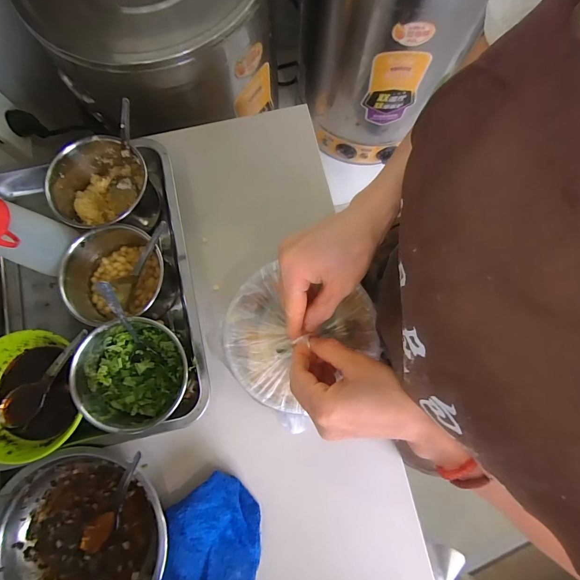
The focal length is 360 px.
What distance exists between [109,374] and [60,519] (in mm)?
182

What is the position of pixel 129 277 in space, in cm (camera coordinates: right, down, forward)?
(-21.2, -1.7, 47.6)

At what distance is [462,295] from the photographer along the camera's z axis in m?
0.183

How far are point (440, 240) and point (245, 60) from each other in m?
0.519

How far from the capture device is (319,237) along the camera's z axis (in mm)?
277

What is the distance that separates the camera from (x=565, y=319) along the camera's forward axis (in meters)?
0.151

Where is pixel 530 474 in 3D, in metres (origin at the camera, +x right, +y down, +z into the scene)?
(0.113, 0.086, 0.170)

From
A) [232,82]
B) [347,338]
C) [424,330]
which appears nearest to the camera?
[424,330]

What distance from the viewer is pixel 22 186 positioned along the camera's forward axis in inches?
20.38

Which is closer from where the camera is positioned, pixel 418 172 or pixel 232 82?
pixel 418 172

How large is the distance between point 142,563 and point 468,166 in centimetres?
52.7

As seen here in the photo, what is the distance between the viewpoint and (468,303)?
0.595ft

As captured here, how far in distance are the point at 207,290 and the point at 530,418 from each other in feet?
1.327

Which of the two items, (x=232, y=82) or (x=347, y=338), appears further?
(x=232, y=82)

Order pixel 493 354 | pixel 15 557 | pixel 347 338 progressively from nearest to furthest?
pixel 493 354 → pixel 347 338 → pixel 15 557

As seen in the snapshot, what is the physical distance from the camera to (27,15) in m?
0.475

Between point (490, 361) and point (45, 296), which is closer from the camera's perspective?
point (490, 361)

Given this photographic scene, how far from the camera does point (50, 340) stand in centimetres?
44.7

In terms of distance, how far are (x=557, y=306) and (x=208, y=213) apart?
453 millimetres

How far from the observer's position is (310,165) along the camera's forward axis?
54.1 centimetres

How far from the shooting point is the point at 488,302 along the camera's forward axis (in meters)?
0.174

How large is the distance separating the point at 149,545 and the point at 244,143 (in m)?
0.540

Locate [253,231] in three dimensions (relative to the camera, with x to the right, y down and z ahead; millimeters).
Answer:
(-54, -88, 535)
